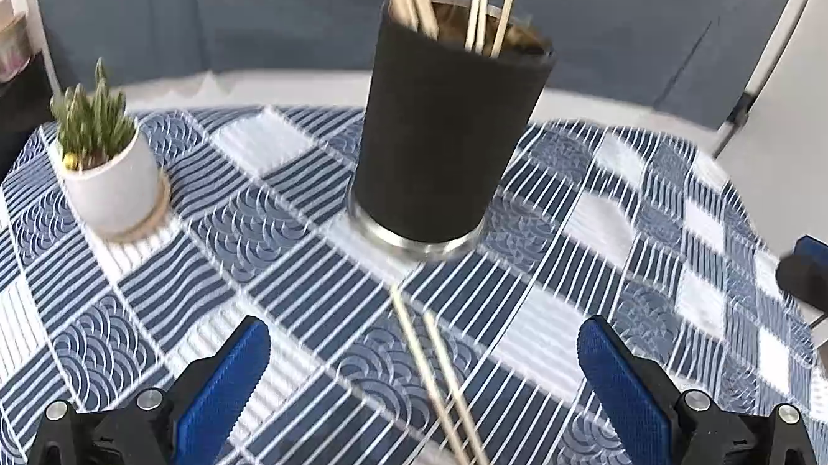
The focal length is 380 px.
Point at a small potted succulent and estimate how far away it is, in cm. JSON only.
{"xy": [110, 170], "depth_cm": 18.6}
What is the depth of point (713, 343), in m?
0.280
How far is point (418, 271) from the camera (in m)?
0.274
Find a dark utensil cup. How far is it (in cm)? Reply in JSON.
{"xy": [448, 111], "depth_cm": 19.4}
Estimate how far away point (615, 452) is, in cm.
20.3
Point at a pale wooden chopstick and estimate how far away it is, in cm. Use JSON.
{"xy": [435, 395], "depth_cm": 21.4}
